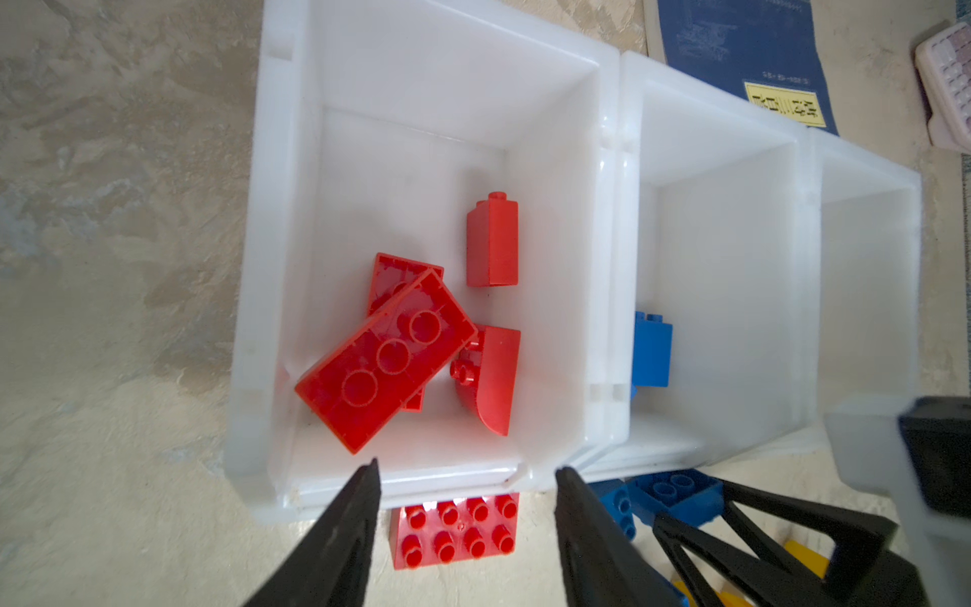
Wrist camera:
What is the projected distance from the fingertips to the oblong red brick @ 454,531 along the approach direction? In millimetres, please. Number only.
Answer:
40
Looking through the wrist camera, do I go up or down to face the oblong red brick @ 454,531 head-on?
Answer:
down
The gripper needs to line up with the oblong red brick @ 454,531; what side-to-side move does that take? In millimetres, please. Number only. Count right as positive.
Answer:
-6
